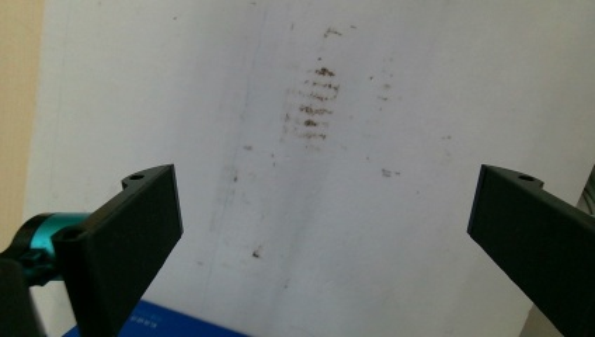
| depth to the point at (77, 153) | 29 cm |
| line length the point at (484, 313) to the point at (375, 152) | 18 cm |
| measured depth of the point at (6, 176) | 30 cm |
| distance from camera to the point at (378, 113) | 26 cm |
| measured distance the point at (378, 113) to the point at (77, 153) | 28 cm |
